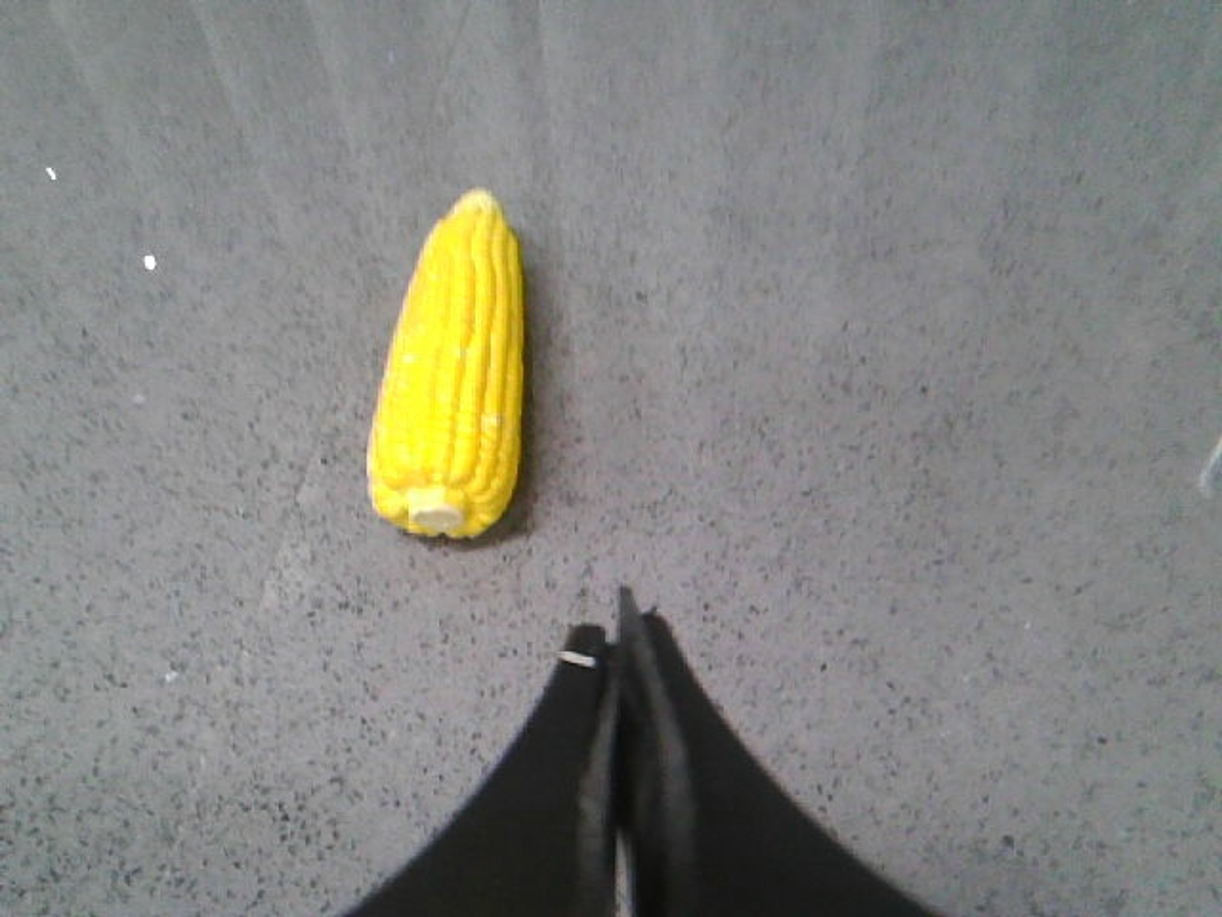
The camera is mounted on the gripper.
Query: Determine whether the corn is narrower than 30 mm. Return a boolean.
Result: false
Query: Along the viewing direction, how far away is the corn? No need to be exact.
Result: about 314 mm
